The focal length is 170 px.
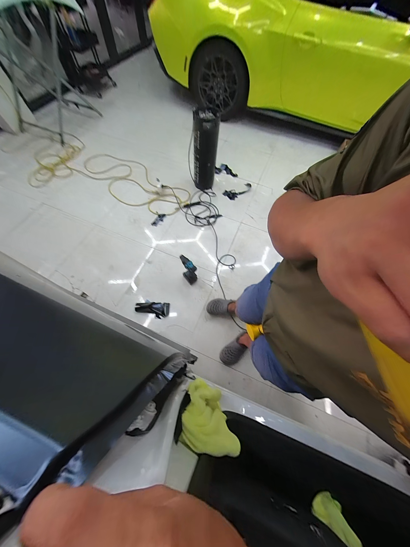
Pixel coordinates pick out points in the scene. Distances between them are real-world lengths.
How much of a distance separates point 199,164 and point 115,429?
6.410 feet

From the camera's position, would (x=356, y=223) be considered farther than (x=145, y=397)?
No

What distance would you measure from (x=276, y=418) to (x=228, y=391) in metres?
0.238

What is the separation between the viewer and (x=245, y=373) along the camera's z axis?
1.184m

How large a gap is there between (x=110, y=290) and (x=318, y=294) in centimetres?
140.1

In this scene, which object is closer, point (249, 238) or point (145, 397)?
point (145, 397)

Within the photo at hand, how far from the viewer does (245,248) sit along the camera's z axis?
160.4 cm

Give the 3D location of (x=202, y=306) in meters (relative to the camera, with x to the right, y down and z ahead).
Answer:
(-0.019, 0.255, 1.354)

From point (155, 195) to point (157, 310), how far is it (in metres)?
1.264

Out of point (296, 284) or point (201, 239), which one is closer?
point (296, 284)

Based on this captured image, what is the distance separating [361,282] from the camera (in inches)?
3.41

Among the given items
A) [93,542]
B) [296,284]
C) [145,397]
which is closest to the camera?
[93,542]

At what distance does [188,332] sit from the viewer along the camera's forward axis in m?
1.258

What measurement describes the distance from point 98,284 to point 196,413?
1330 millimetres

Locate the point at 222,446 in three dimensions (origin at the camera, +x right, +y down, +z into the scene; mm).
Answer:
(33, 335, 336)

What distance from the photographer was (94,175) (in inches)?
78.43

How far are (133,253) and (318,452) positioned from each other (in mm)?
1656

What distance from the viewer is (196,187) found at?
6.090 ft

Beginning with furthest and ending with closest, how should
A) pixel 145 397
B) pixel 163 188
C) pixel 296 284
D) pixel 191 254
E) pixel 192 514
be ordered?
pixel 163 188 > pixel 191 254 > pixel 296 284 > pixel 145 397 > pixel 192 514

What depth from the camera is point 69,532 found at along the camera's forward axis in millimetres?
70

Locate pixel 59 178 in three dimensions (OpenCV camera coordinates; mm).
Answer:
(-1625, -1064, 1943)

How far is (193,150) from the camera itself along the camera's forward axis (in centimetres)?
155.3

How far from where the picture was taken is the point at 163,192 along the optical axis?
187.6 cm
